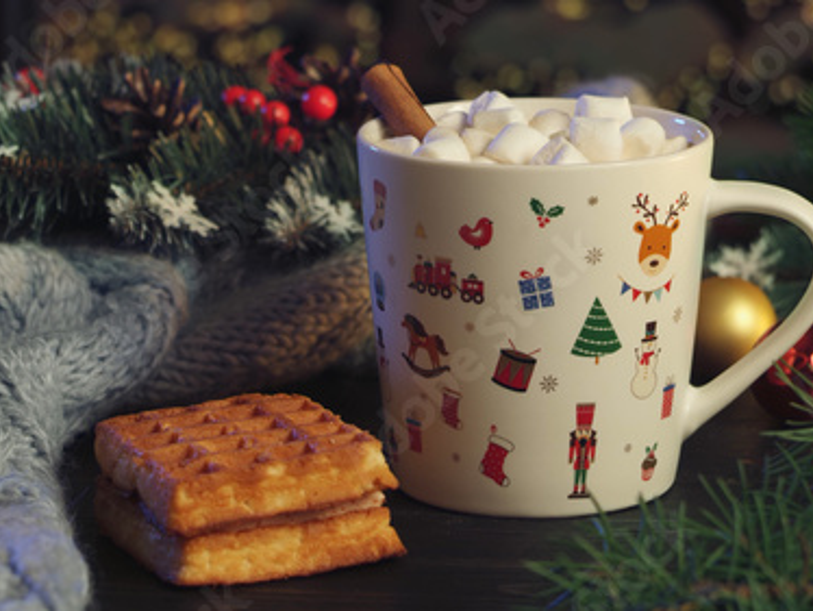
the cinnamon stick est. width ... 1.1 centimeters
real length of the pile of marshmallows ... 7.9 centimeters
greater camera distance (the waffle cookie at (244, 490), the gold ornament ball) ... the gold ornament ball
